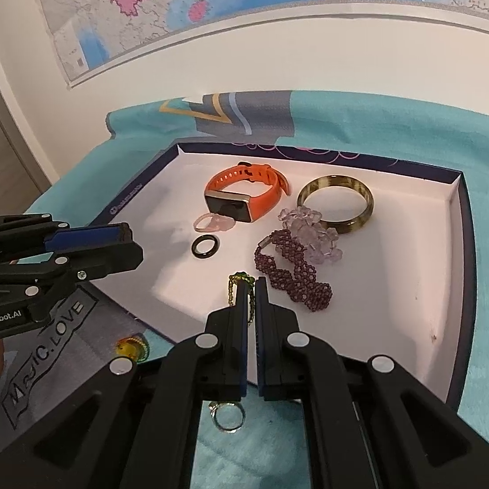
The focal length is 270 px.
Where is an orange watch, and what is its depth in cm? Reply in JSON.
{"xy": [240, 207], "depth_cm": 21.1}
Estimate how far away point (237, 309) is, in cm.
9.6
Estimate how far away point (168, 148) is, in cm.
29.8
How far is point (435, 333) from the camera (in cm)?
12.0
